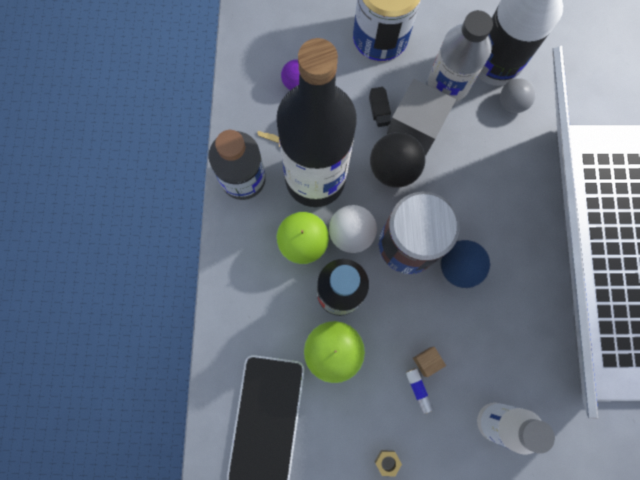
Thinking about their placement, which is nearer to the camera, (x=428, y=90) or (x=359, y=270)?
(x=359, y=270)

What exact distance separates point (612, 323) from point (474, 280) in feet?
0.589

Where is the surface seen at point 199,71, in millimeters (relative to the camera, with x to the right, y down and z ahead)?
(-307, -430, 1483)

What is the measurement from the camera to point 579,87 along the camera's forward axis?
2.499 ft

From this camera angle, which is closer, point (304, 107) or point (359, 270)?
point (304, 107)

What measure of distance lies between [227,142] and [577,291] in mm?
369

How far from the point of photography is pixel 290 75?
0.720 meters

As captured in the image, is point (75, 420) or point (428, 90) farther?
point (75, 420)

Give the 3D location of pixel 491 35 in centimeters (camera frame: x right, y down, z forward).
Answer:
(20.2, -24.1, 68.6)

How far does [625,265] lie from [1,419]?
1.297 m

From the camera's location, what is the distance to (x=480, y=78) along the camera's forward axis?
2.497 ft

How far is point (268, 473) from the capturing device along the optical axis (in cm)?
65.3

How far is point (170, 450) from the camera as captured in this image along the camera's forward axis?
1298 mm

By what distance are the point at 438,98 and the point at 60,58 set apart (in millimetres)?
1165

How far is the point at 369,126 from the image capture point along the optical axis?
747 millimetres

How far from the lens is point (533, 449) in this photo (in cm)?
54.5

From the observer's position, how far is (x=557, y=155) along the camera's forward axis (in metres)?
0.742
